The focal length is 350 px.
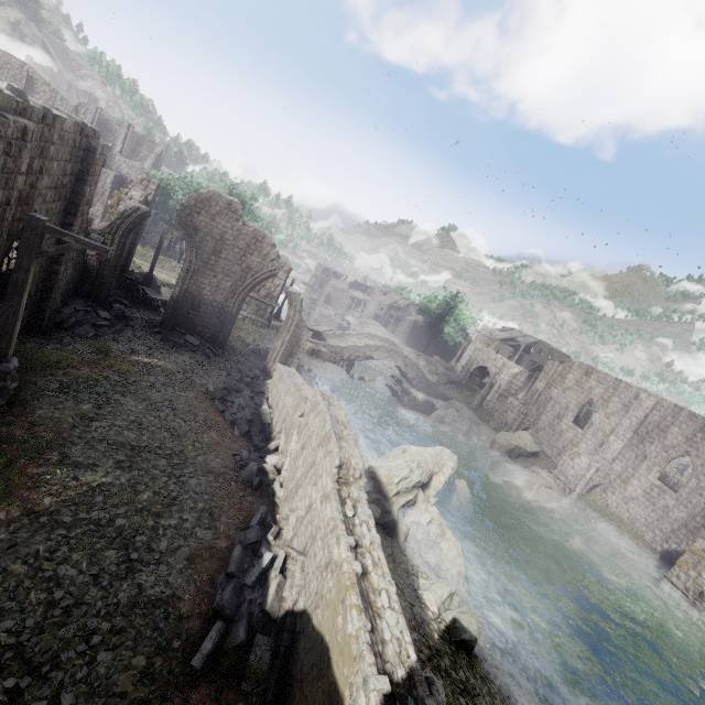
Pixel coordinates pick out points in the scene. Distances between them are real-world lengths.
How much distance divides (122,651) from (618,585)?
86.2 ft

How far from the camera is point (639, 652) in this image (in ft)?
54.1

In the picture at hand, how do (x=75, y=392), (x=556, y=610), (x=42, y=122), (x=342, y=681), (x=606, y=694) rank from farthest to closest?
(x=556, y=610) → (x=606, y=694) → (x=75, y=392) → (x=42, y=122) → (x=342, y=681)

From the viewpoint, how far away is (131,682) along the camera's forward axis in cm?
496

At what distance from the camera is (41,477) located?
7.20m

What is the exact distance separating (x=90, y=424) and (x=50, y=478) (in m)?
2.27

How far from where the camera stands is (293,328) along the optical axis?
20.4m

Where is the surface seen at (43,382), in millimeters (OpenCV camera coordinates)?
(-9005, 883, 10273)

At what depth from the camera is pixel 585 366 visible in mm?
34906

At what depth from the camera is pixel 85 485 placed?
7656 mm

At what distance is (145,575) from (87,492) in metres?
2.40

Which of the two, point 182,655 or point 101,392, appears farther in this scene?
point 101,392

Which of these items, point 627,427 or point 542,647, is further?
point 627,427

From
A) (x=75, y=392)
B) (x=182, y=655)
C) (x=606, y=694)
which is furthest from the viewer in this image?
(x=606, y=694)

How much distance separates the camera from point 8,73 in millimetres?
41312

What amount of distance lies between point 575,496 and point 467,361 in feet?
73.1

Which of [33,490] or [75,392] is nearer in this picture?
[33,490]

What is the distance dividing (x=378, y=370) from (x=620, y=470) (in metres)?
26.8

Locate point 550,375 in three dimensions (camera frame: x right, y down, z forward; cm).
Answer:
(2111, 241, 3762)

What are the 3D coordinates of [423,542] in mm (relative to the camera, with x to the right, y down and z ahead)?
(2971, 7947, 14742)

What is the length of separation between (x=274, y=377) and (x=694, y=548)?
88.3ft

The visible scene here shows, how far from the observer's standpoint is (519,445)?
33.0 meters

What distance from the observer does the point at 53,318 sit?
44.7 feet
